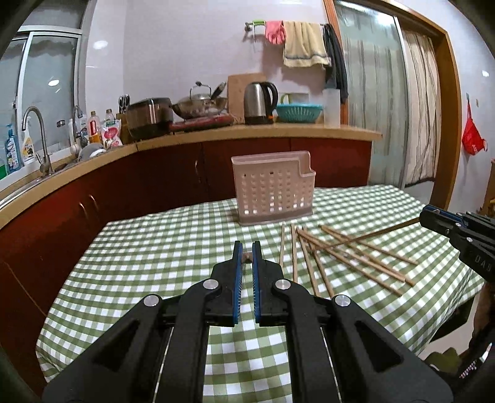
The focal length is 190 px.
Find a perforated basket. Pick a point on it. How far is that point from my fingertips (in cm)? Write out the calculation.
Where the fingertips would meet: pixel (247, 249), depth ≈ 13.1 cm
Perforated basket: pixel (275, 183), depth ≈ 39.5 cm
Ahead = object depth − fingertip depth = 39.5 − 13.1 = 26.4 cm
Right of the fingertips ≈ 5.9 cm
Down from the fingertips ≈ -6.8 cm
Total distance = √(ahead² + right² + down²) = √(26.4² + 5.9² + (-6.8)²) = 27.9 cm
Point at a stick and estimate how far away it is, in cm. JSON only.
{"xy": [318, 244], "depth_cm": 33.7}
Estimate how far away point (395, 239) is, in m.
0.317
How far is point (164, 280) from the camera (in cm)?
28.3
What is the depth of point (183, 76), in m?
1.121
